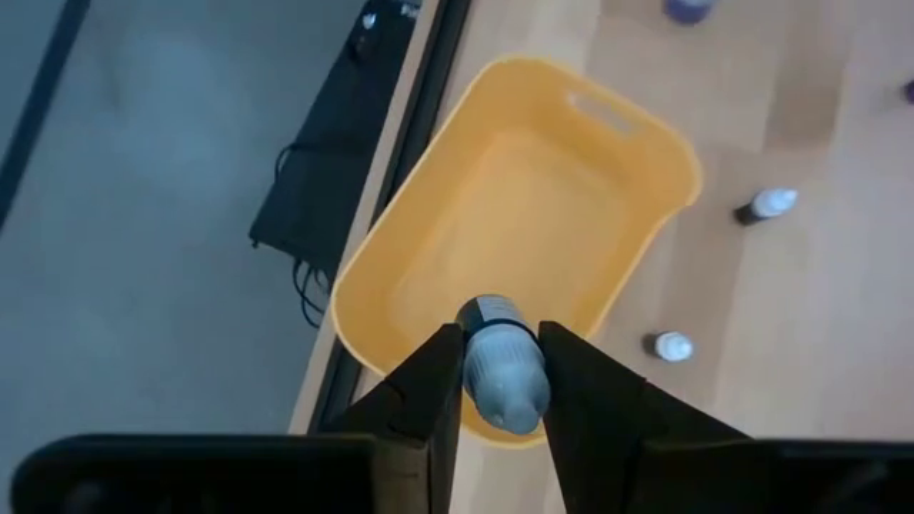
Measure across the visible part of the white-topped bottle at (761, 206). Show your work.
True size: about 4.5 cm
Edges: (734, 215), (798, 194)
Apparent size = sqrt((798 - 734)^2 + (215 - 194)^2) = 67 px
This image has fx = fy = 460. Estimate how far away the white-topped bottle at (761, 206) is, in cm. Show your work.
Distance from the camera = focal length * true size / apparent size = 460 * 4.5 / 67 = 30.9 cm
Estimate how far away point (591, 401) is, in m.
0.071
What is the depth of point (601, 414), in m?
0.067
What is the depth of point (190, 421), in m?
1.118
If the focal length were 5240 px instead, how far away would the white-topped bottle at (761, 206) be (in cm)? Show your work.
Distance from the camera = focal length * true size / apparent size = 5240 * 4.5 / 67 = 351.9 cm
